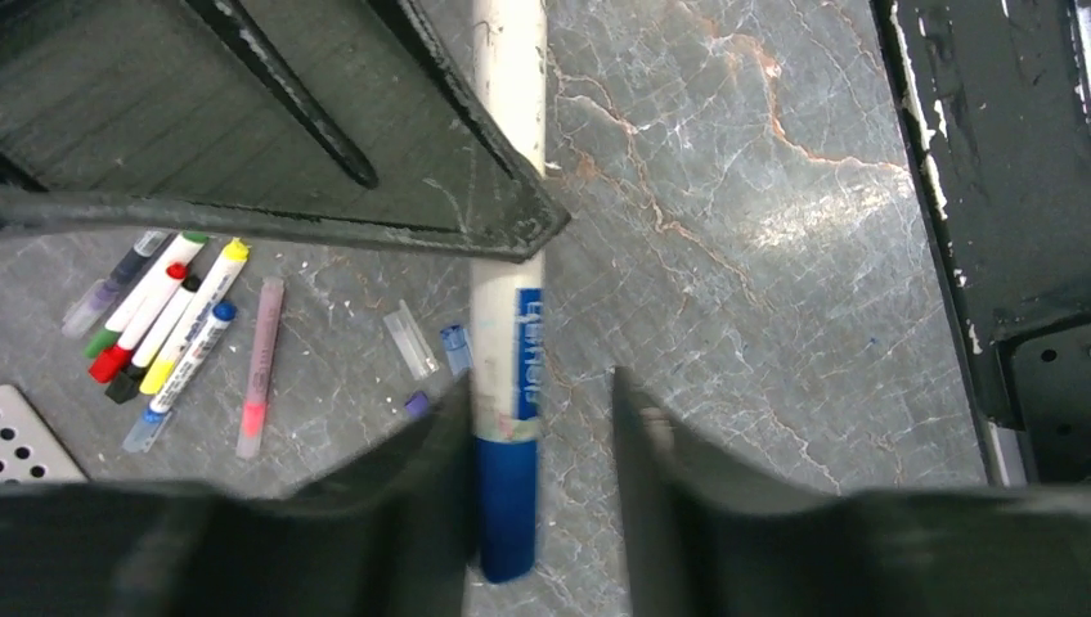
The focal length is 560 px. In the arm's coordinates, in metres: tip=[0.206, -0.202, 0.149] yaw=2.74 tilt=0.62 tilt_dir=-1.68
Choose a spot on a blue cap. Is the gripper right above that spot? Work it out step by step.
Blue cap: at (225, 309)
Spot straight below the gripper: (546, 379)
Error right in the image ≈ -0.215 m
Error up in the image ≈ -0.029 m (as if seen from straight overhead; perspective puts the point's pixel above the landing spot)
Image right, in the arm's axes = (cos(yaw), sin(yaw)) = (cos(2.74), sin(2.74)) = (-0.920, 0.391)
Image up, in the arm's axes = (-sin(yaw), cos(yaw)) = (-0.391, -0.920)
Move = error right · image right + error up · image up = -0.215 · (-0.920, 0.391) + (-0.029) · (-0.391, -0.920) = (0.209, -0.057) m
Target = tip + move = (0.206, -0.202) + (0.209, -0.057) = (0.415, -0.259) m
Length of the move = √(0.209² + (-0.057)²) = 0.217 m
Lined up (within 0.02 m)? 0.217 ≥ 0.02, so no
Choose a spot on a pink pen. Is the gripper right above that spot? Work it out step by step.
Pink pen: at (270, 301)
Spot straight below the gripper: (546, 379)
Error right in the image ≈ -0.184 m
Error up in the image ≈ -0.023 m (as if seen from straight overhead; perspective puts the point's pixel above the landing spot)
Image right, in the arm's axes = (cos(yaw), sin(yaw)) = (cos(2.74), sin(2.74)) = (-0.920, 0.391)
Image up, in the arm's axes = (-sin(yaw), cos(yaw)) = (-0.391, -0.920)
Move = error right · image right + error up · image up = -0.184 · (-0.920, 0.391) + (-0.023) · (-0.391, -0.920) = (0.178, -0.051) m
Target = tip + move = (0.206, -0.202) + (0.178, -0.051) = (0.384, -0.253) m
Length of the move = √(0.178² + (-0.051)²) = 0.185 m
Lined up (within 0.02 m)? 0.185 ≥ 0.02, so no
